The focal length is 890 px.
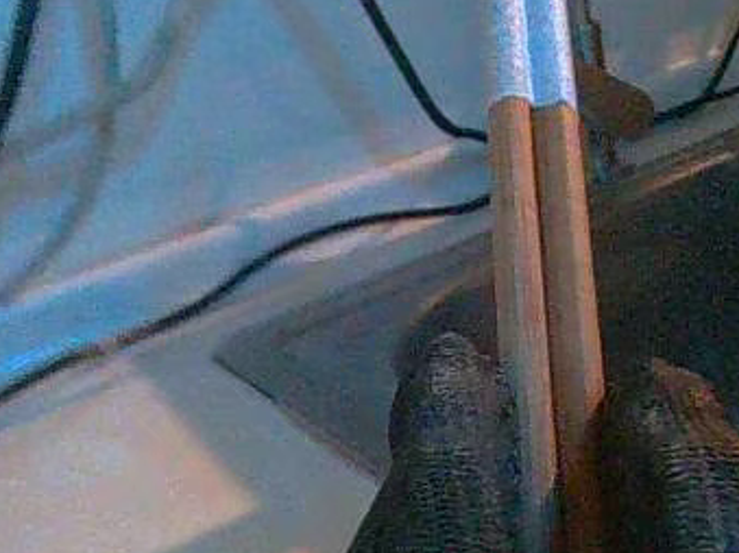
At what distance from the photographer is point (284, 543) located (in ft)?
0.823

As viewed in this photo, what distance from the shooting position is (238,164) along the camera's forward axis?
1.503 ft

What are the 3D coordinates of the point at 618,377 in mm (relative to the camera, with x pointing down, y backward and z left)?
(11, -91, -26)

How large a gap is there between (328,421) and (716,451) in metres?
0.249

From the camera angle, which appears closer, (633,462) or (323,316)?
(633,462)

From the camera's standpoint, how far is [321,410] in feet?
1.065

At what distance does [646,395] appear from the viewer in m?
0.083

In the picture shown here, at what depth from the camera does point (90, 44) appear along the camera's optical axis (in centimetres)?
40.3

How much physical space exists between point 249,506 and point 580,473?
0.652 feet

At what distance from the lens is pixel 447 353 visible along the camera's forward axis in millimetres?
91

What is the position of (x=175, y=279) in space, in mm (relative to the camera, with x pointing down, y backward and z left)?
(3, -449, 93)

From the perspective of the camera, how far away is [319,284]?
0.450 m

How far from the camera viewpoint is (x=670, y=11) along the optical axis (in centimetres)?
58.5

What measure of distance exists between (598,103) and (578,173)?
371mm

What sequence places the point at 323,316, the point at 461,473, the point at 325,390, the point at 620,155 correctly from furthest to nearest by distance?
the point at 620,155, the point at 323,316, the point at 325,390, the point at 461,473

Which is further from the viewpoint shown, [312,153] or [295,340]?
[312,153]

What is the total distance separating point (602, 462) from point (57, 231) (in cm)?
37.2
